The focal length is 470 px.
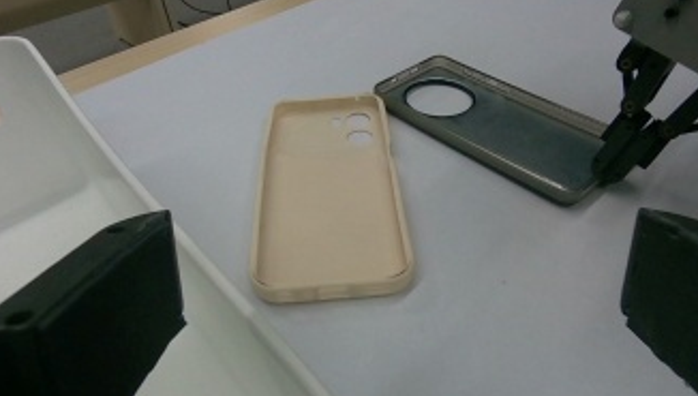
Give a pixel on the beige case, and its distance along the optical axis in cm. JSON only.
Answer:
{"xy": [332, 193], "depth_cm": 27.8}

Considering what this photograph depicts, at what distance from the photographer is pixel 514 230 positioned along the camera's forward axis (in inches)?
9.87

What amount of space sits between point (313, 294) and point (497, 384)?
0.090m

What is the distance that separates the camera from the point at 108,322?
7.2cm

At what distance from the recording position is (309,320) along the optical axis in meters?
0.216

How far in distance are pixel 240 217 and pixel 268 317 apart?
2.83 inches

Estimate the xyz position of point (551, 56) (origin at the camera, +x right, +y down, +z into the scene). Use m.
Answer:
(0.173, -0.121, 0.390)

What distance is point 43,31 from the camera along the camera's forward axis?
7.095ft

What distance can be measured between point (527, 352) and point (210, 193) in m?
0.195

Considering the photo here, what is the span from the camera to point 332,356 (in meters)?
0.201

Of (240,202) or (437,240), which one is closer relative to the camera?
(437,240)

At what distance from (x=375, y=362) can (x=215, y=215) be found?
129 mm

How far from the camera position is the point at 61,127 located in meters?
0.261

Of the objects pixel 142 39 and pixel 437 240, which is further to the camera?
pixel 142 39

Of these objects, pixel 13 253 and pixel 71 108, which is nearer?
pixel 71 108

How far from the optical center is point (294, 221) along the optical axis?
0.263 metres

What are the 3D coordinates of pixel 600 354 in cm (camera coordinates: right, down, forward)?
(10.8, 6.7, 19.5)

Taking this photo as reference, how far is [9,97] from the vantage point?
9.68 inches

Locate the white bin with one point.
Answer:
[264, 354]
